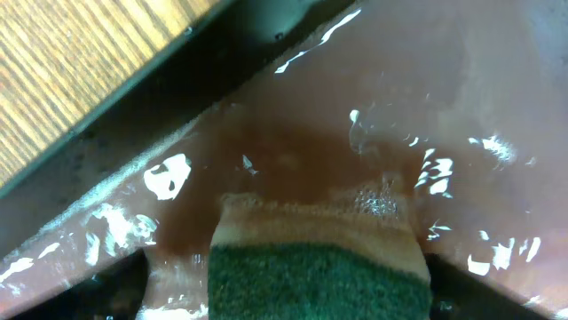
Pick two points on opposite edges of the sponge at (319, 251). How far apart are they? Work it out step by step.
True size ≈ 5.7 cm
Edges: (209, 251), (422, 251)
Apparent size = 422 − 209 = 213 px
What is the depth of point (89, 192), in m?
0.089
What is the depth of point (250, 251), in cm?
6.9
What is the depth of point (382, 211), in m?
0.082
